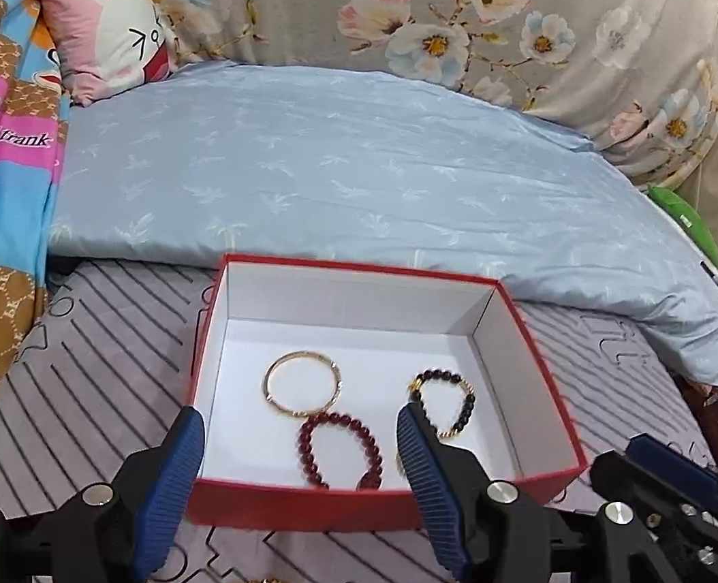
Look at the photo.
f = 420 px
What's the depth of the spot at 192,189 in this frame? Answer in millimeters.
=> 419 mm.
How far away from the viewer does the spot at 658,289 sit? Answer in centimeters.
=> 49.8 cm.
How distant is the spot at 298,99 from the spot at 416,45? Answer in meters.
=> 0.415 m.
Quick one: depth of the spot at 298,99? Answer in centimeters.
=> 78.9 cm.
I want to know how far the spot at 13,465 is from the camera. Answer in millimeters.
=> 179 mm.
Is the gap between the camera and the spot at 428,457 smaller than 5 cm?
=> No.
